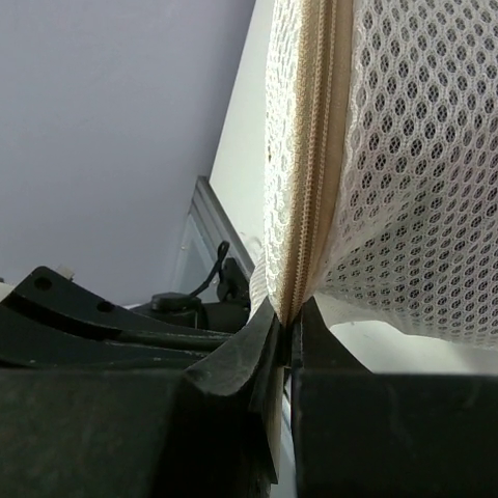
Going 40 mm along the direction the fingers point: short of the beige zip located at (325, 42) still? No.
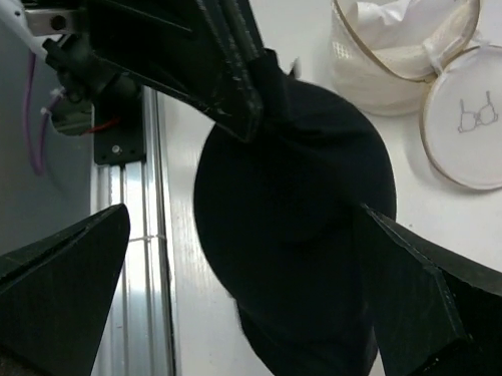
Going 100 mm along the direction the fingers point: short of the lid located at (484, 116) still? Yes.
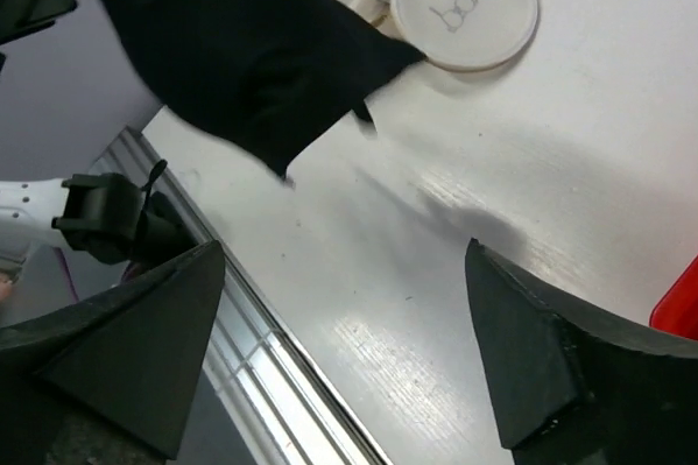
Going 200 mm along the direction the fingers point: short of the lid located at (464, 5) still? Yes.
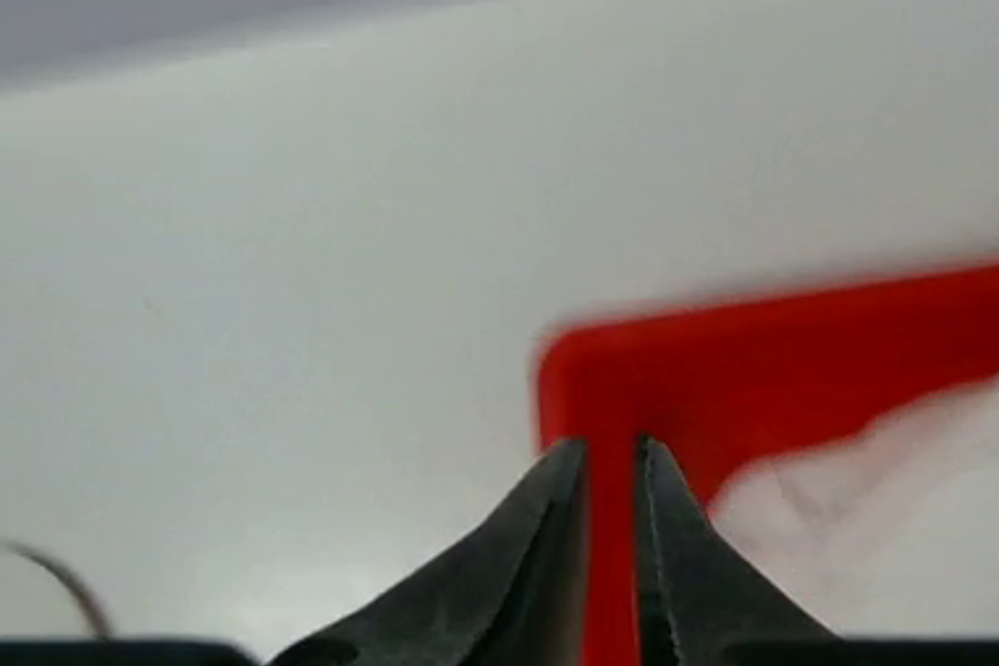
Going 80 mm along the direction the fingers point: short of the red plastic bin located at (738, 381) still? Yes.
